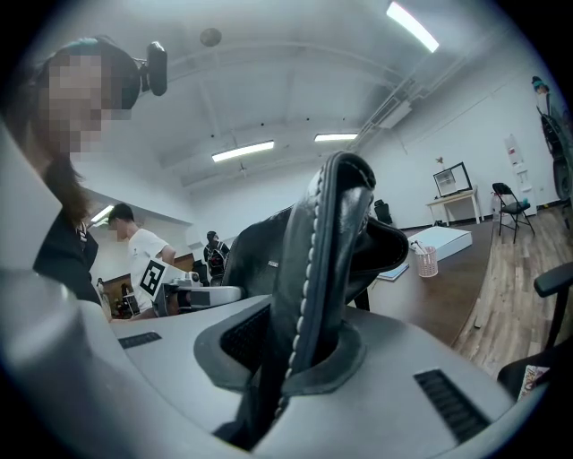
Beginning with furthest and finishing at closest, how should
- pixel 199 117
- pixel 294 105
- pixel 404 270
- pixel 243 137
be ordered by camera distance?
pixel 243 137, pixel 294 105, pixel 199 117, pixel 404 270

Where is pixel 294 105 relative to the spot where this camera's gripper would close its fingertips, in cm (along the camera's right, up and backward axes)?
(19.2, 258.8, -214.6)

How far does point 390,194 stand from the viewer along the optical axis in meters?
3.644

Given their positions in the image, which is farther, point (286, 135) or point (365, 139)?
point (365, 139)

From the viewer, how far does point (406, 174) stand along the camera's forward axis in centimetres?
293.4

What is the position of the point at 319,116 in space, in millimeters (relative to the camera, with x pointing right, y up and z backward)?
(816, 2672, -2669)

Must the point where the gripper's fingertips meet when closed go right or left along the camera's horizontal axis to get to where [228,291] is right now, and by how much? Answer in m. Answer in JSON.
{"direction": "left", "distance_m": 0.063}

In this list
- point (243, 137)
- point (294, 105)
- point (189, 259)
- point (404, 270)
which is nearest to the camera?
point (404, 270)

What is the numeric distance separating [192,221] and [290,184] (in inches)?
119.12

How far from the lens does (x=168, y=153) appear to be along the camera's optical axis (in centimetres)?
219.5

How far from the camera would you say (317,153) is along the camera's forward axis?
4.040m

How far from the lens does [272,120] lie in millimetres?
2510

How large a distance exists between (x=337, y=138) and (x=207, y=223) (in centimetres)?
408.6

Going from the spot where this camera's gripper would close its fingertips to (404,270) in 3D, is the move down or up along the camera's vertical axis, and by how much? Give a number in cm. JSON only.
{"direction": "down", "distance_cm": 14.2}

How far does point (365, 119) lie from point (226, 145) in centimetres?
387.1

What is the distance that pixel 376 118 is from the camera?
8.048 feet

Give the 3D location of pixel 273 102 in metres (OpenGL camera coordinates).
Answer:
(-0.227, 2.428, -2.084)

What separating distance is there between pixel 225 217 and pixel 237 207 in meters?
0.454

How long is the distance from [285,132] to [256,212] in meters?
2.261

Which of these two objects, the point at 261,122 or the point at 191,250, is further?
the point at 191,250

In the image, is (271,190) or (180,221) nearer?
(180,221)

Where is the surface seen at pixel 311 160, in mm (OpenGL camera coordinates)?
(865, 2218, -4217)

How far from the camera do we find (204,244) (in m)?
3.461

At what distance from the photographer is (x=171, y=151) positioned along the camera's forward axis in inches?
85.52

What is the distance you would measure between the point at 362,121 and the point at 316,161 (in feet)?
6.240

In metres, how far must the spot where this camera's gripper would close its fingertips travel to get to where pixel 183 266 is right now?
4.261

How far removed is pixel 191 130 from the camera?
1995 millimetres
